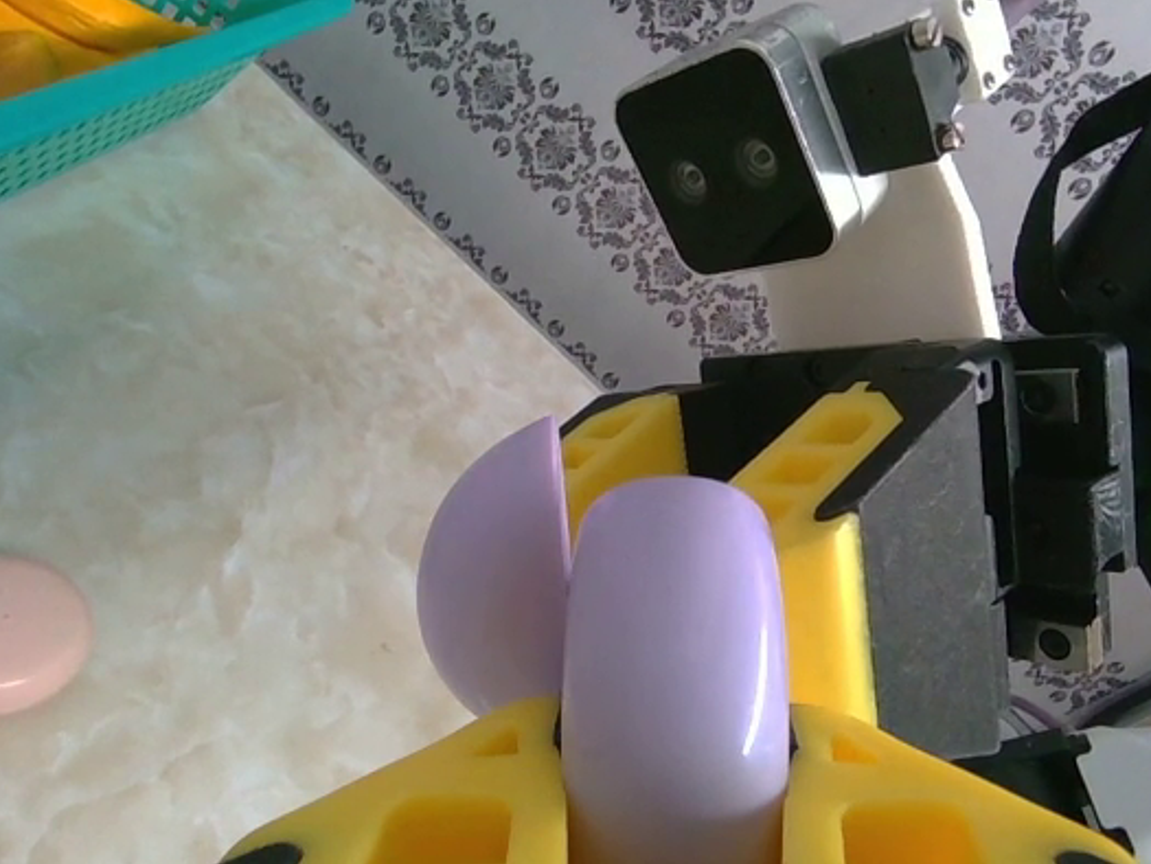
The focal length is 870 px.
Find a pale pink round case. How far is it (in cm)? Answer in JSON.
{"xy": [16, 632], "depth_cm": 25.0}
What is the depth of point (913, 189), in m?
0.163
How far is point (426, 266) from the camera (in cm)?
54.6
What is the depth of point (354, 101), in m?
0.632
